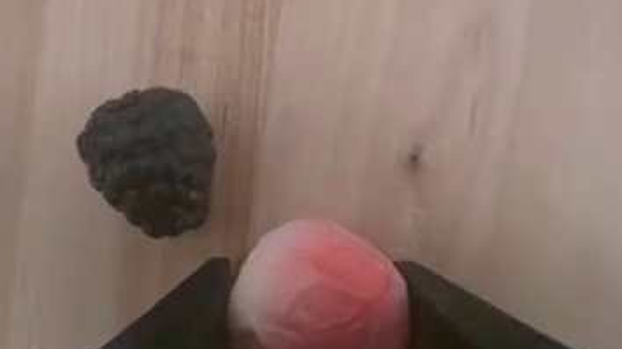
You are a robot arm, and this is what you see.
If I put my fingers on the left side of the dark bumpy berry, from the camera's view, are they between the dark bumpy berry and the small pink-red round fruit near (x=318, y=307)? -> No
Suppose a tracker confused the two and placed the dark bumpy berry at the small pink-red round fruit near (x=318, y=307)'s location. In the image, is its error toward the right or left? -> Right
